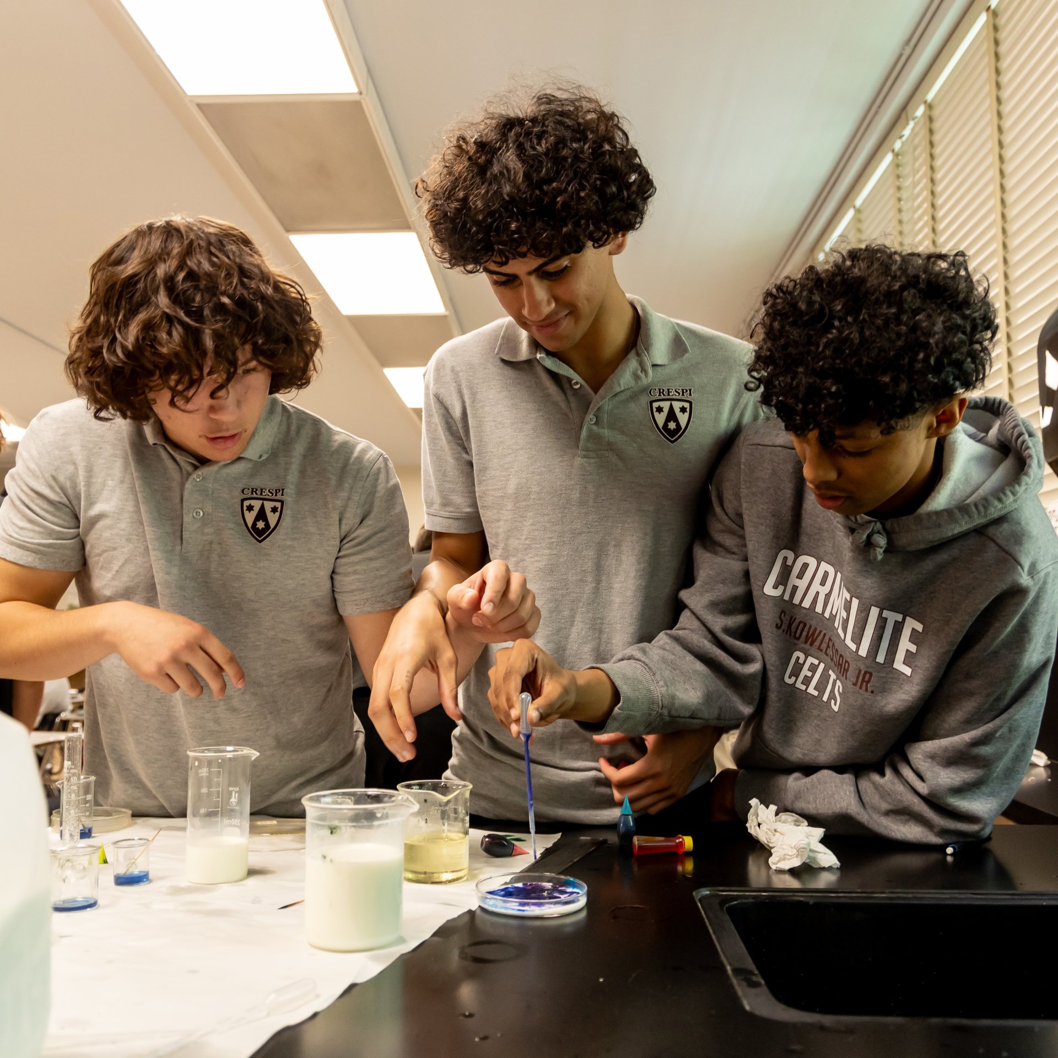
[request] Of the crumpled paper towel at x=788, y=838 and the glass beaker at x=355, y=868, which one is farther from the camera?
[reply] The crumpled paper towel.
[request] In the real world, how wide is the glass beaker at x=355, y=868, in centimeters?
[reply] About 7.3 cm.
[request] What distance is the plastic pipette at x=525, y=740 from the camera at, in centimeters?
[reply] About 132.0 cm.
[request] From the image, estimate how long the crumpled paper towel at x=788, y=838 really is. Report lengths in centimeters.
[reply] About 9.5 cm.
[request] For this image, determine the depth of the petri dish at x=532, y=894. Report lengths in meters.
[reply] About 1.170 m.
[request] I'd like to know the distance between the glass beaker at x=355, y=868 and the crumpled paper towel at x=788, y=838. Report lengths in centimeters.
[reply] About 41.7 cm.
